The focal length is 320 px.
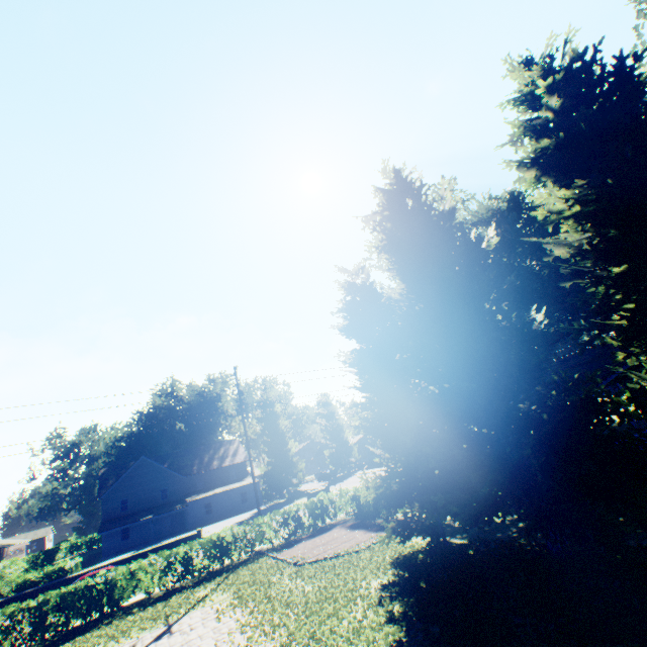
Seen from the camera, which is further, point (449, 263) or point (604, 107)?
point (449, 263)

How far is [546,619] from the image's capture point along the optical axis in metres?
6.45

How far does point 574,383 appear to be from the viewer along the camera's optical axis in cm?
977

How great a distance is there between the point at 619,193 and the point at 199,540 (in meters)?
22.4

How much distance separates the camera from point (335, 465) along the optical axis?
2451 inches

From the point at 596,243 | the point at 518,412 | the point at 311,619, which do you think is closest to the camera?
the point at 596,243

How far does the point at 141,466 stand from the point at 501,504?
53280 mm

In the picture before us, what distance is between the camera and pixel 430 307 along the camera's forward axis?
416 inches

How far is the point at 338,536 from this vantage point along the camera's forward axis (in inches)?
698

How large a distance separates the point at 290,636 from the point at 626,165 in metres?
13.4

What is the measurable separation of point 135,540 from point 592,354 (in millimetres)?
55581

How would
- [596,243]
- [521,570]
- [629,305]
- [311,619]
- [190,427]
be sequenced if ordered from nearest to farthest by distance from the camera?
[629,305] < [596,243] < [521,570] < [311,619] < [190,427]

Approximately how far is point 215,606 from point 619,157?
1837 centimetres

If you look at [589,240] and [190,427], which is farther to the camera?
[190,427]

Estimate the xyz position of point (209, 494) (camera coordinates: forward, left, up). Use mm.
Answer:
(45719, 16073, -24217)

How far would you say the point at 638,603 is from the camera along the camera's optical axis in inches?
243

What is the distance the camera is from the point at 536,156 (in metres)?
7.95

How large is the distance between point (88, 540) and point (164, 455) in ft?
86.7

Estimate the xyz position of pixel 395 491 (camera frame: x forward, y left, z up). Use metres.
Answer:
(12.15, -2.71, -6.32)

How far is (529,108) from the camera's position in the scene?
28.5ft

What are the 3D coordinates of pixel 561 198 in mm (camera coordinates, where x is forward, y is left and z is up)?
(7469, -5497, 2882)

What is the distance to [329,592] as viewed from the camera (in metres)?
10.6

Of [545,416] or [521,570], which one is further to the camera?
[545,416]
